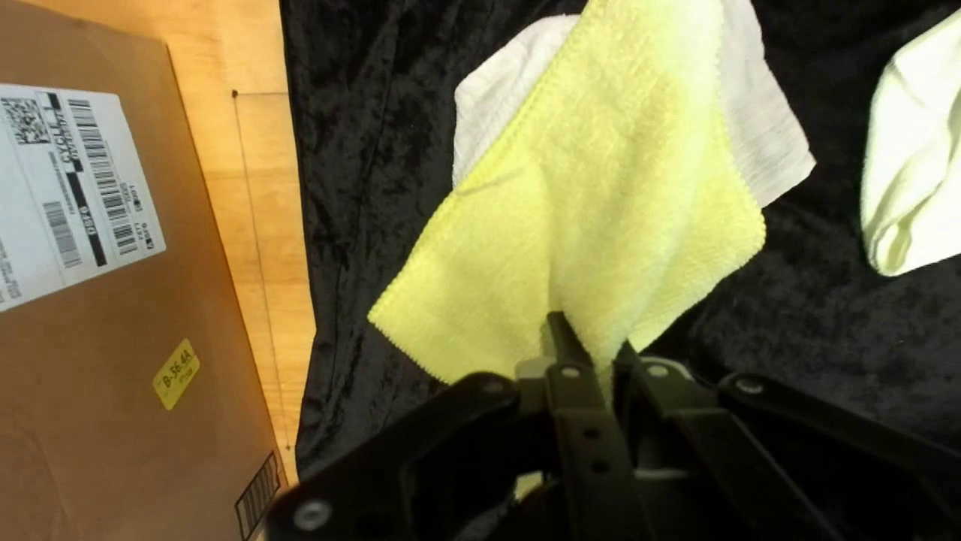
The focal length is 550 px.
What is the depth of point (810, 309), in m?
0.449
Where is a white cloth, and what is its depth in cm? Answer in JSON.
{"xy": [912, 158], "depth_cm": 40.2}
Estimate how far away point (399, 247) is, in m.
0.446
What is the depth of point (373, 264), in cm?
44.8
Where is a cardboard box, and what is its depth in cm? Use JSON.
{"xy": [138, 451], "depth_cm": 32.2}
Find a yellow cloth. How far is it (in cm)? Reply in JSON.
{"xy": [598, 220], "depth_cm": 15.4}
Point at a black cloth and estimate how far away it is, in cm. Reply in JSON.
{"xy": [845, 331], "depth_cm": 45.2}
